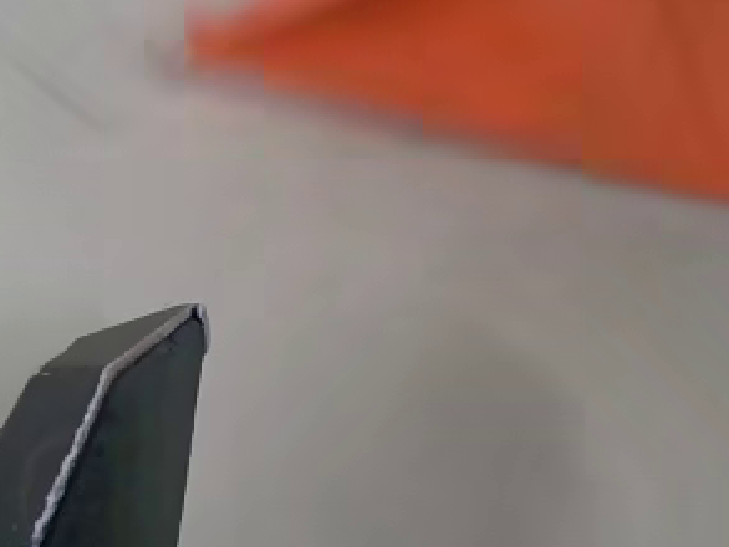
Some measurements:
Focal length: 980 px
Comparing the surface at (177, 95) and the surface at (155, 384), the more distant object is the surface at (177, 95).
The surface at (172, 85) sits 15.3 cm from the camera.
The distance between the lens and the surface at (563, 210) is 16.1 cm.
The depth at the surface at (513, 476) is 13.3 cm.
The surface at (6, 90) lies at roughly 14.5 cm from the camera.
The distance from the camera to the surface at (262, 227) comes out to 14.4 cm.
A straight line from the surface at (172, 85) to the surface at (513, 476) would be 7.8 cm long.
